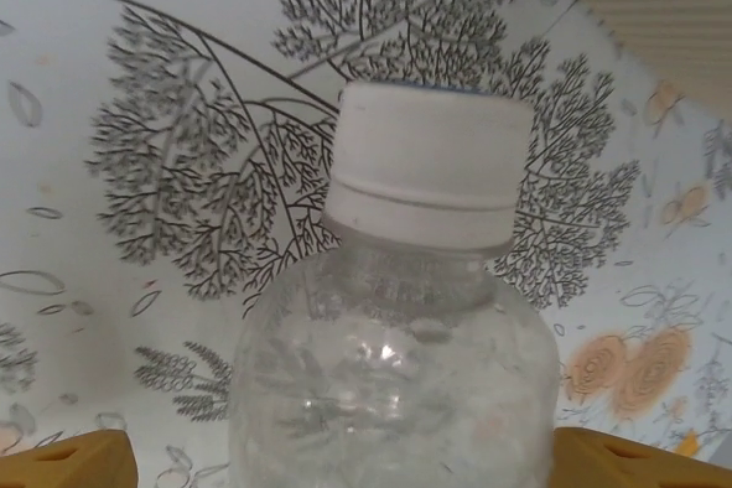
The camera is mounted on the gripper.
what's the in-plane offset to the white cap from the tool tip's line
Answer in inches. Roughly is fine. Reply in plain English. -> 0 inches to the right and 2 inches up to line up with the white cap.
